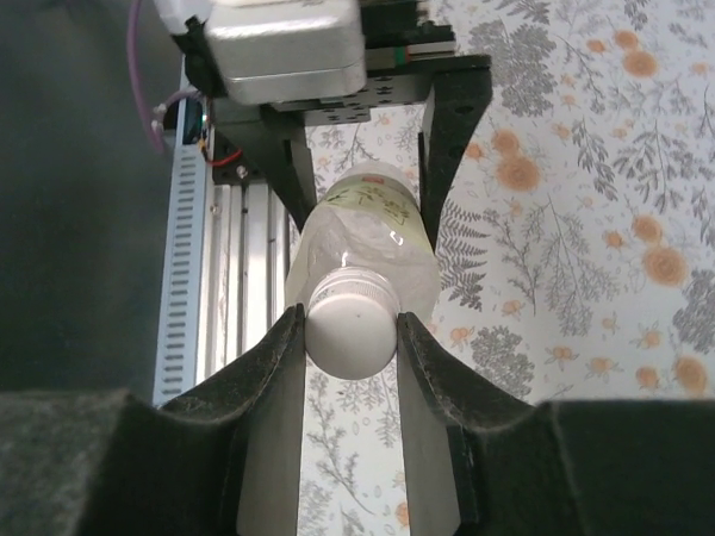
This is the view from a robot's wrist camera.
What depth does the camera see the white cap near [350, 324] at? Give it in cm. Approximately 14.0cm
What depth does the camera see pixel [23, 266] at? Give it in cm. Approximately 50.8cm
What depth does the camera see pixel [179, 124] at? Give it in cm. Approximately 56.4cm
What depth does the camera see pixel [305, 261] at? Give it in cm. Approximately 18.1cm
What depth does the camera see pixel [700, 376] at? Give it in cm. Approximately 42.7cm
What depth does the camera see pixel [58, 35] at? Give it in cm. Approximately 62.8cm
